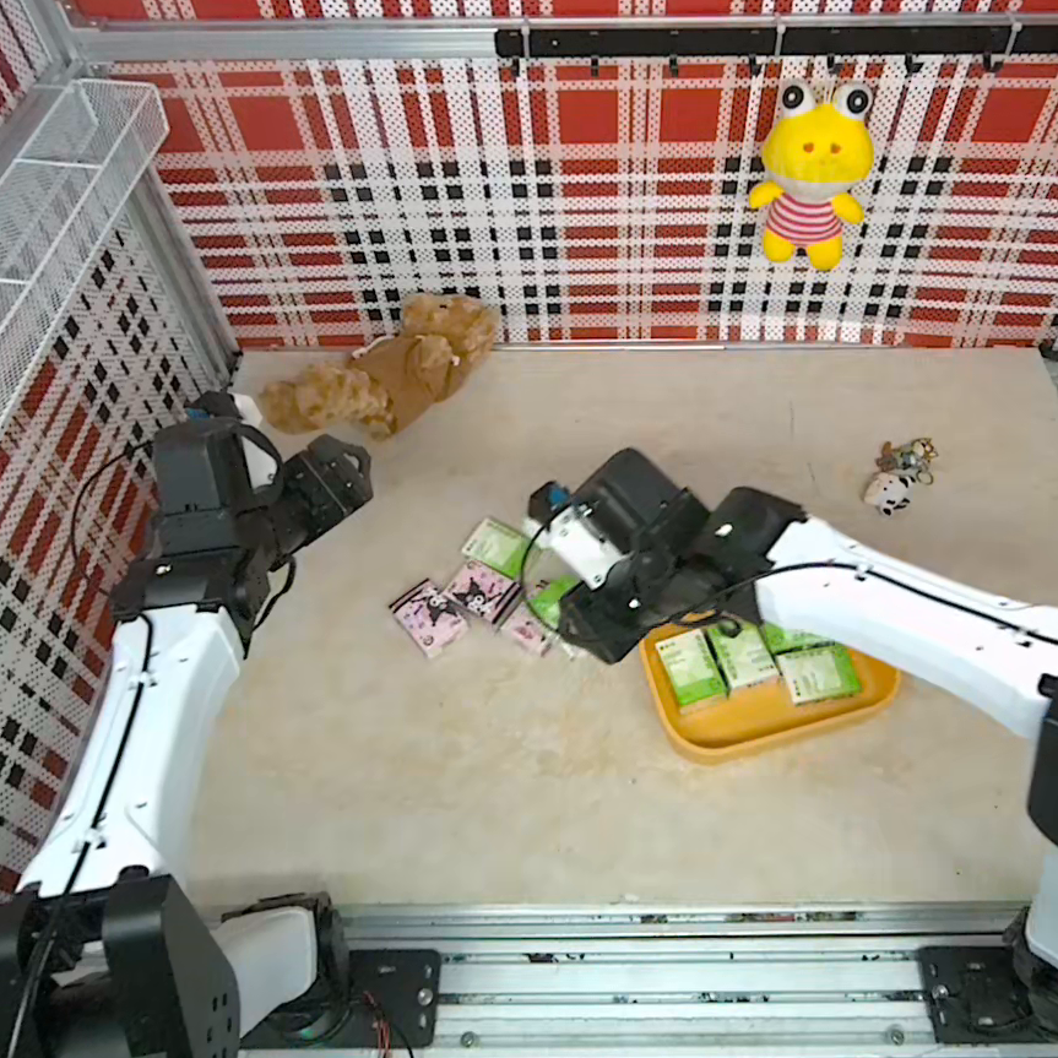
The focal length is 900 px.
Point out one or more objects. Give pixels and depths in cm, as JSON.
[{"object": "yellow frog plush striped shirt", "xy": [820, 147], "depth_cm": 92.5}, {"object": "brown teddy bear plush", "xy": [380, 385], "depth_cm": 107.4}, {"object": "black hook rail", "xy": [912, 41], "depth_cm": 90.5}, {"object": "white black cow plush", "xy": [888, 493], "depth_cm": 106.1}, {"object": "aluminium base rail", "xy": [602, 1013], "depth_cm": 74.6}, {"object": "fox figure keychain", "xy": [917, 456], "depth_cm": 110.3}]
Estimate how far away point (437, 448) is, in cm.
114.1
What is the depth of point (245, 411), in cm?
75.1
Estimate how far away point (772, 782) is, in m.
0.88
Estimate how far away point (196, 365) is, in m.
1.23
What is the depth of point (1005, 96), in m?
0.99
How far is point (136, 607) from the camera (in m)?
0.55
